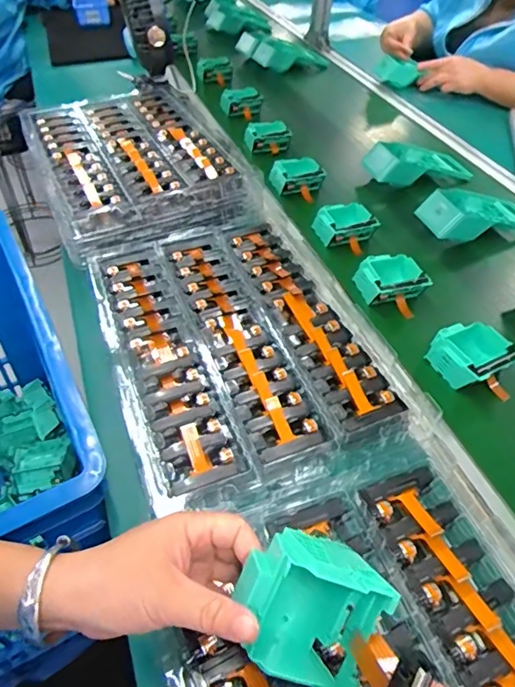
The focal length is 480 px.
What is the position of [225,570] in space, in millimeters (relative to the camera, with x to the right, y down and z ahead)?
(-22, 154, 329)

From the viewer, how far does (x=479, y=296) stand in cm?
66.4

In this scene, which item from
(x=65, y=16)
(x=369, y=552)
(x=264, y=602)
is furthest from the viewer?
(x=65, y=16)

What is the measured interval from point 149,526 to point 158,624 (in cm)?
5.3

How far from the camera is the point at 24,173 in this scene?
74.02 inches

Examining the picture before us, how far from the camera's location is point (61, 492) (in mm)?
379

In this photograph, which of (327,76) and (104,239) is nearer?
(104,239)

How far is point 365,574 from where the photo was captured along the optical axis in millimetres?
283

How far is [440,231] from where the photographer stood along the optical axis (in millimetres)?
721

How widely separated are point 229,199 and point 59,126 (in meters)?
0.330

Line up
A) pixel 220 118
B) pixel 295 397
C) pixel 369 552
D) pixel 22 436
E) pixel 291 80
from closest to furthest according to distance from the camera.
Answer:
1. pixel 369 552
2. pixel 295 397
3. pixel 22 436
4. pixel 220 118
5. pixel 291 80

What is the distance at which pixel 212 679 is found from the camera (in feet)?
1.031

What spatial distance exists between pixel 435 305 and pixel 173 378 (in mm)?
365

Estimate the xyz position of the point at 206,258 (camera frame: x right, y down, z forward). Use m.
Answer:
(-0.065, -0.110, 0.624)

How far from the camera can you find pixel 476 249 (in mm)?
740

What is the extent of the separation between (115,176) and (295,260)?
29.0 centimetres

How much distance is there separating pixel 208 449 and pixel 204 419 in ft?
0.111

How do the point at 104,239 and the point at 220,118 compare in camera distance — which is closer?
the point at 104,239

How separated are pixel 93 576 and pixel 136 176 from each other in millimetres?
550

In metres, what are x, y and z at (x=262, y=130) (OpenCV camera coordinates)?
(0.009, -0.393, 0.894)

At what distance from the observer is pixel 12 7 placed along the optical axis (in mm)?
1192

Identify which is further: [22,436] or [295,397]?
[22,436]

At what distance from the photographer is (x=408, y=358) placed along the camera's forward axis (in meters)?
0.580
